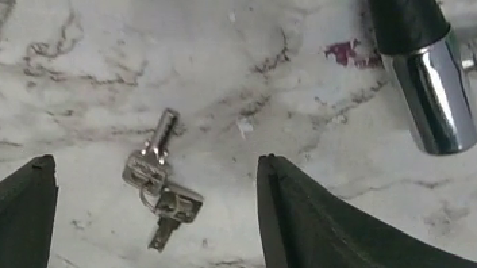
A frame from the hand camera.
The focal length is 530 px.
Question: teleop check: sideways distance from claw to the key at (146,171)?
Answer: Left: 8 millimetres.

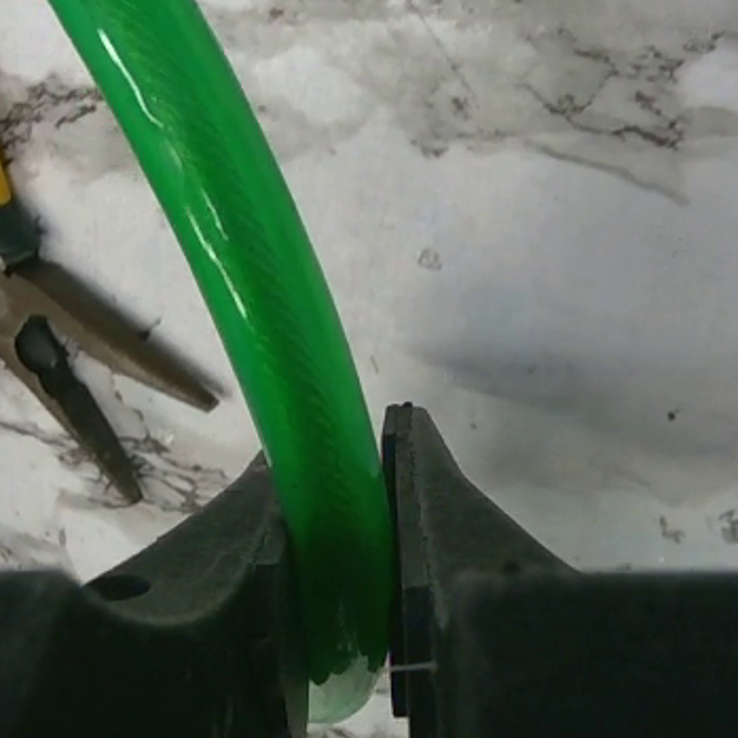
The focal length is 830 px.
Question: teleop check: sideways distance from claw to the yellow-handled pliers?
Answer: Left: 87 millimetres.

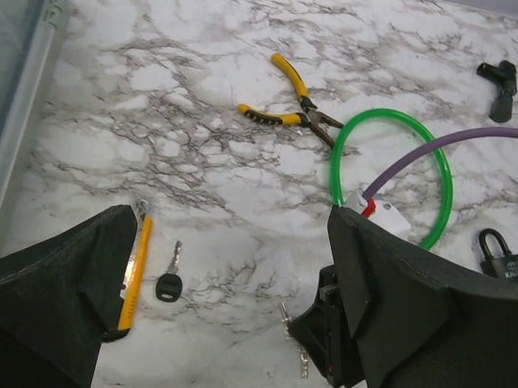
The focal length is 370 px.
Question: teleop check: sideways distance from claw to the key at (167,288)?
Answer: Left: 75 millimetres.

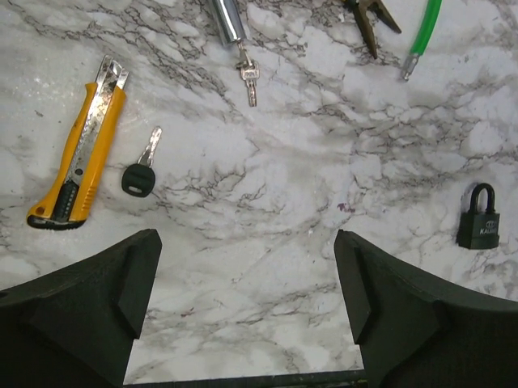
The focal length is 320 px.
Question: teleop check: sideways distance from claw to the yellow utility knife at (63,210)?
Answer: Left: 147 millimetres.

